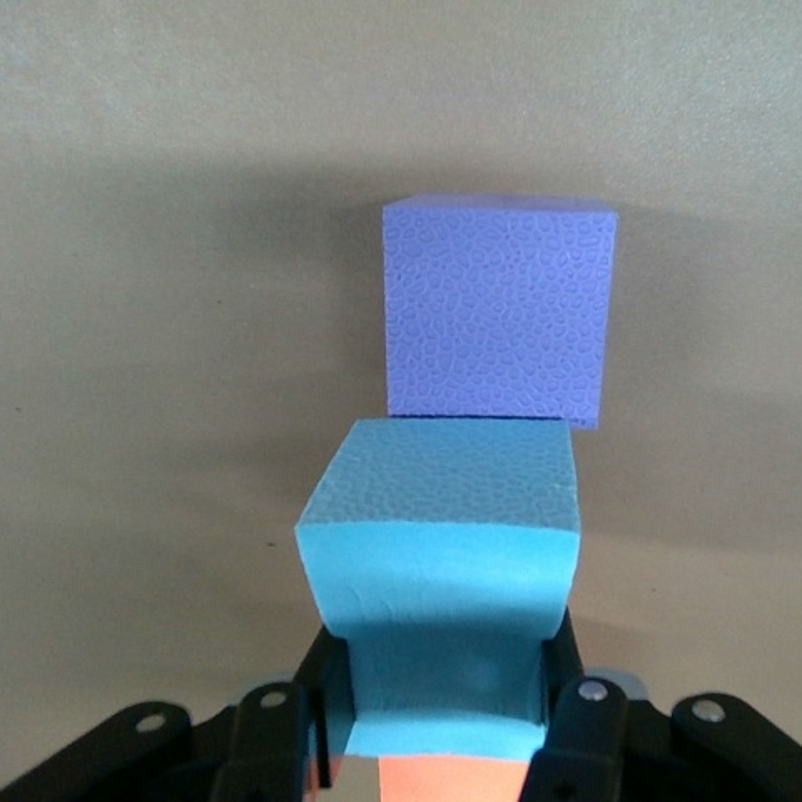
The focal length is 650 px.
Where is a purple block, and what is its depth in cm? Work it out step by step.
Position in the image: (497, 279)
Edge pixels: (386, 301), (607, 314)
Apparent span = √((607 − 386)² + (314 − 301)²) = 221 px
Real span ≈ 5.8 cm
Distance from the camera = focal length × real span ÷ apparent span = 650 × 5.8 ÷ 221 = 17.1 cm
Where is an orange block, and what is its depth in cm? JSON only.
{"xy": [426, 777], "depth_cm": 18.8}
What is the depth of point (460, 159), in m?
0.218
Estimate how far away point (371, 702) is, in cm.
13.9
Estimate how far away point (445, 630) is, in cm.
13.0
